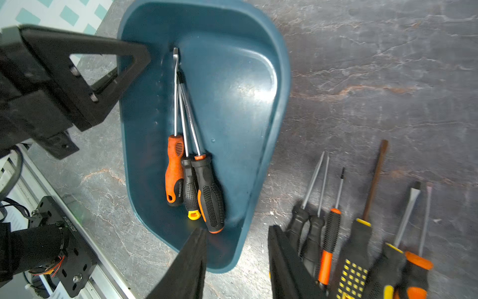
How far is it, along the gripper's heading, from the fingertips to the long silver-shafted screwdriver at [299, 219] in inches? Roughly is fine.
approx. 3 inches
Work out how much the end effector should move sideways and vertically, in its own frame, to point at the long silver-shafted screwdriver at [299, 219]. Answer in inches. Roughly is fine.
3 inches right, 3 inches down
